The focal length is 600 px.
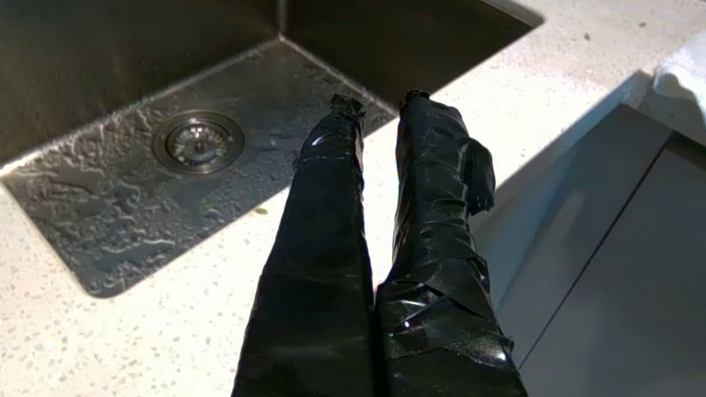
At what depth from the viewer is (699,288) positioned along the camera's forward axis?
2.159 feet

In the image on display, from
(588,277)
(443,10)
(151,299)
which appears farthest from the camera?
(588,277)

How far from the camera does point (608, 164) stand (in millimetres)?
656

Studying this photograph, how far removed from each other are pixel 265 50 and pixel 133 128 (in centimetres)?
24.4

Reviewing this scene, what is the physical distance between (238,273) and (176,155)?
40.5 centimetres

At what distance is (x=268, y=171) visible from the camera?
0.72m

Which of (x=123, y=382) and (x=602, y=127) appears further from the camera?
(x=602, y=127)

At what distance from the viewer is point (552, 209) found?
2.433 feet

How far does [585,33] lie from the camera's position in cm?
59.1

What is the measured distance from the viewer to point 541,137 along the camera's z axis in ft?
1.58

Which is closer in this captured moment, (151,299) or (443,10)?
(151,299)

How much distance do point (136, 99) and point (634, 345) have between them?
700 mm

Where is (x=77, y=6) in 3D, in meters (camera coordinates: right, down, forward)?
(-0.306, -0.213, 0.630)

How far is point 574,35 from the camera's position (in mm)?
587

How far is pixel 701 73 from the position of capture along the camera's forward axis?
547 millimetres

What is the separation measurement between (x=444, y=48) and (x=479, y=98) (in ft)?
0.73

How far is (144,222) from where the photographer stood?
2.155 feet

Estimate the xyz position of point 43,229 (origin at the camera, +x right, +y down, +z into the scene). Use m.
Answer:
(-0.341, 0.035, 0.629)

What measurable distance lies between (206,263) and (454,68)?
44.9cm

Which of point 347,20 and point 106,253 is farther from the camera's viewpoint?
point 347,20

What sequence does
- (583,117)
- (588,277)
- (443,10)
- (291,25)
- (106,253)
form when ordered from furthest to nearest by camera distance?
(291,25)
(588,277)
(443,10)
(106,253)
(583,117)

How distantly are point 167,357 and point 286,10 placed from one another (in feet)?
2.15

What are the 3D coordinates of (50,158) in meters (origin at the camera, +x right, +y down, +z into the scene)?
(-0.368, -0.048, 0.692)
